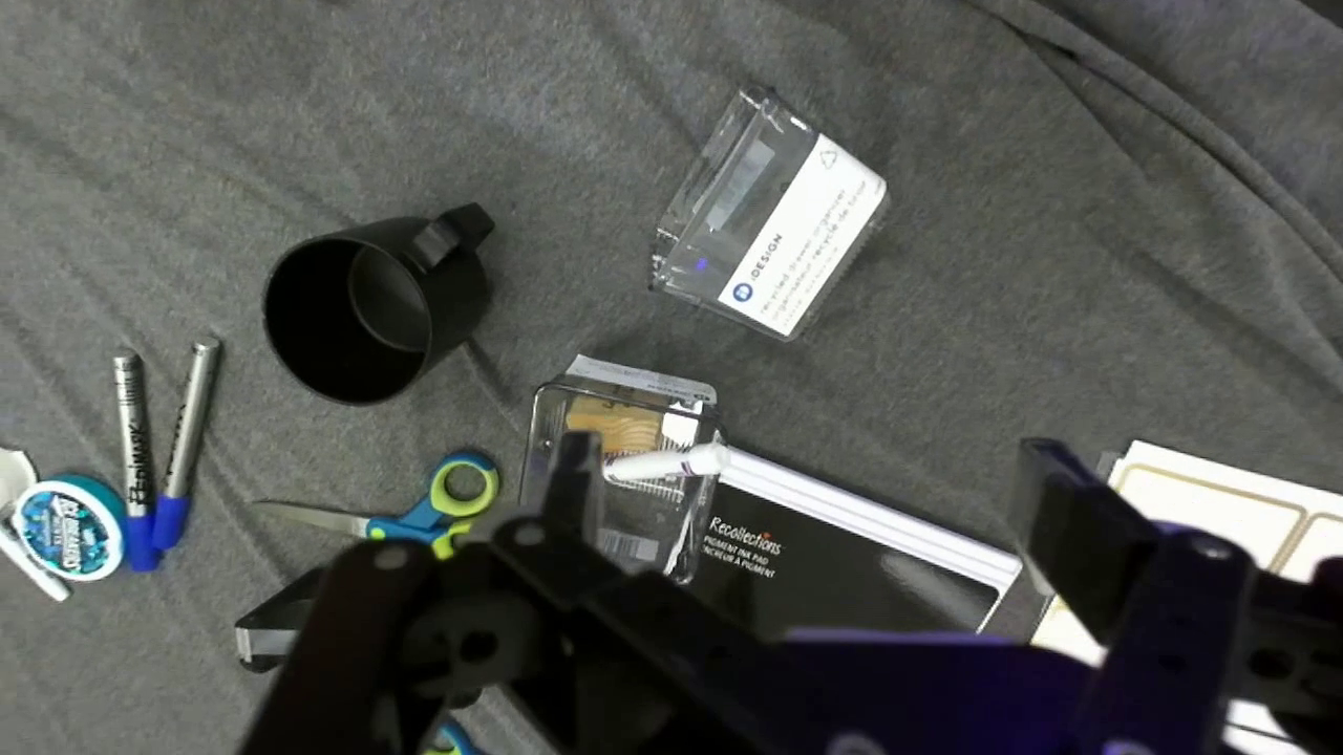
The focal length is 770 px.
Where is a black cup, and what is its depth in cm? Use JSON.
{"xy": [375, 289], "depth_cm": 45.0}
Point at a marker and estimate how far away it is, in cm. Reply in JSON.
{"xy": [174, 499], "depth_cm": 53.8}
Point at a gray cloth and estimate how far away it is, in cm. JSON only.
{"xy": [1088, 297], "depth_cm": 41.9}
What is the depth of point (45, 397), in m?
0.539
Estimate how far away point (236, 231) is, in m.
0.483
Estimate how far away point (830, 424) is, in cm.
46.6
